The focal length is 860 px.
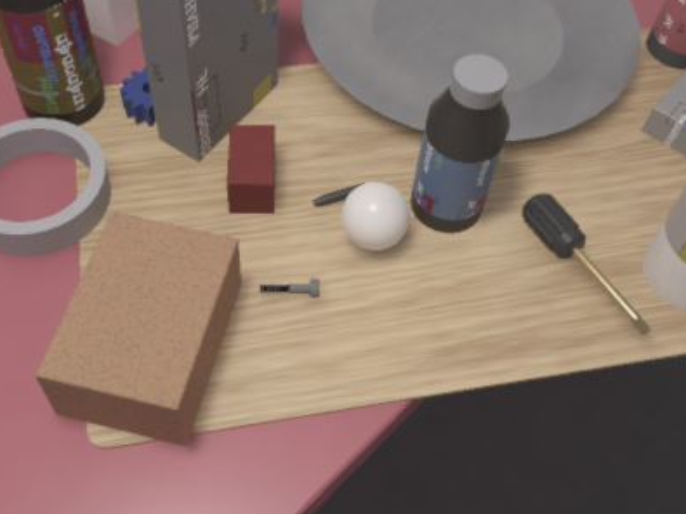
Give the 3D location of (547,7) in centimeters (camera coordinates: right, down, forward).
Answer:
(16.3, -19.9, 68.9)

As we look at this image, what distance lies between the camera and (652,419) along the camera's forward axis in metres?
1.238

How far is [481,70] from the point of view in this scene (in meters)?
0.481

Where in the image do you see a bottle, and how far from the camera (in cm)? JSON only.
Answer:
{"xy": [33, 0], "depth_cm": 50.4}

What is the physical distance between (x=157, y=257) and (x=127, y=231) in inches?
1.00

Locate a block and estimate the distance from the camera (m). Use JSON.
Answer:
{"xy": [250, 169], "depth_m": 0.546}

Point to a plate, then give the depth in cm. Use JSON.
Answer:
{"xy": [469, 0], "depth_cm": 68.8}

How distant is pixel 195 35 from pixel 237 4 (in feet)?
0.131

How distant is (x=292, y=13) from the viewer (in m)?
0.679

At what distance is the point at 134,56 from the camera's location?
2.110 ft

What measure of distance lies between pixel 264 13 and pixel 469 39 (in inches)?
7.14

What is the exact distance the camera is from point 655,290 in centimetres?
55.1

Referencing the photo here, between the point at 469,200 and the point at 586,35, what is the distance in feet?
0.704

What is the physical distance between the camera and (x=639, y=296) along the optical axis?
1.803 feet

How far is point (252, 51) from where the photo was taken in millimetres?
572

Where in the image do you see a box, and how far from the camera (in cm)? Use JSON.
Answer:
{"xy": [143, 329], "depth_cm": 45.8}

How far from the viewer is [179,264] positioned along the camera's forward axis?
0.481 m

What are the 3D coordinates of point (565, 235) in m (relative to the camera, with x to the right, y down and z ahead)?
(0.139, -0.014, 0.545)

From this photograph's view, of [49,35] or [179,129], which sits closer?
[49,35]
